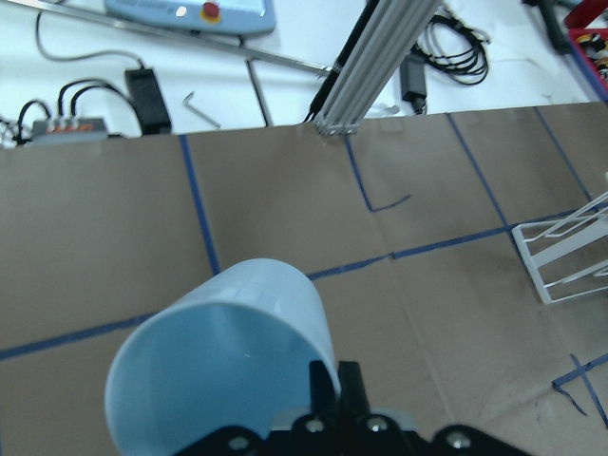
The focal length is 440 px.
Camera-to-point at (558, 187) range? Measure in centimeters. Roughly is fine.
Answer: 83 cm
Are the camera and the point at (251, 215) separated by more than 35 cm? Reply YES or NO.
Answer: YES
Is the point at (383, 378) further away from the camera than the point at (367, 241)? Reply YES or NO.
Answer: NO
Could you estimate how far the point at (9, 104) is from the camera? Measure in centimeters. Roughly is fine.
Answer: 61 cm
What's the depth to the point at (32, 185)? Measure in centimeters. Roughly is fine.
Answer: 51 cm
